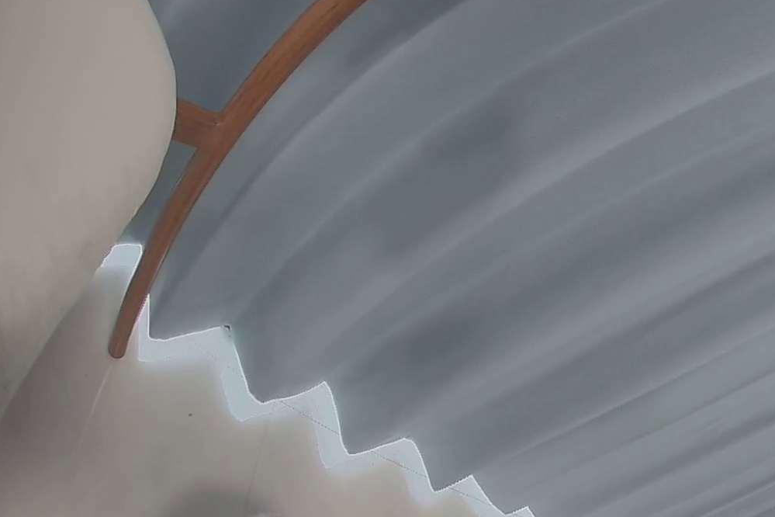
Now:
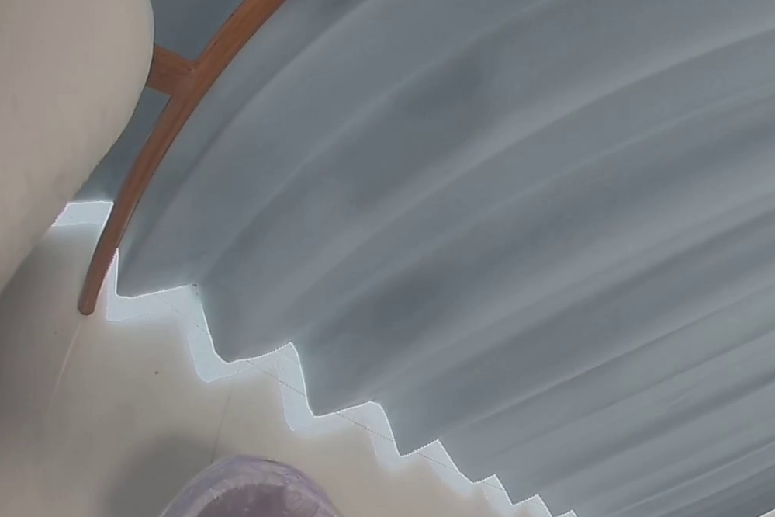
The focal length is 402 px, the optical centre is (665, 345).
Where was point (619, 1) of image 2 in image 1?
[644, 42]
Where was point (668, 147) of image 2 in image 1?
[696, 183]
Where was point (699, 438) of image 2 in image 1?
[730, 466]
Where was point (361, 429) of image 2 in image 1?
[395, 466]
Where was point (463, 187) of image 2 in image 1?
[495, 231]
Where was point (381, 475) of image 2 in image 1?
[414, 511]
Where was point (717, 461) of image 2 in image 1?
[748, 487]
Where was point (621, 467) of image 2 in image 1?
[652, 497]
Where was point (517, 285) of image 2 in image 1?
[550, 323]
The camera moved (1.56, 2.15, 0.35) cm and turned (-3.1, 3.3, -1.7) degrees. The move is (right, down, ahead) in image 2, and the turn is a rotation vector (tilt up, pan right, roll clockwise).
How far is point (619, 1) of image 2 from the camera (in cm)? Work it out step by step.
Same point in image 1: (644, 42)
Lens distortion: too large to triangulate
Estimated depth ≈ 35.0 cm
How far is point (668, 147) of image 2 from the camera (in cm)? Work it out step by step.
Same point in image 1: (696, 183)
Lens distortion: too large to triangulate
Estimated depth ≈ 52.1 cm
